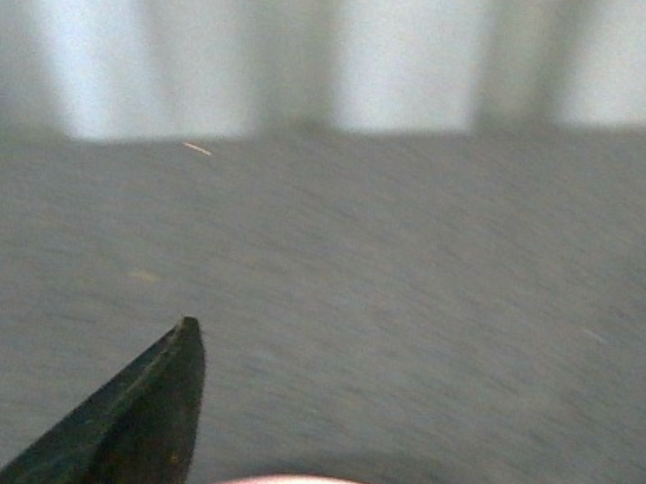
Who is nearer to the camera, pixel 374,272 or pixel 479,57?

pixel 374,272

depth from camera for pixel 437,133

47.5 cm

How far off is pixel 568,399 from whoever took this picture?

31.7 cm

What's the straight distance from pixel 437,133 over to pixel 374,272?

14.9 cm

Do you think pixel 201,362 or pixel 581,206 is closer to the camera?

pixel 201,362

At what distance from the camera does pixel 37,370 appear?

32.4 cm

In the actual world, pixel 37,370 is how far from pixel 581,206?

32.6 cm

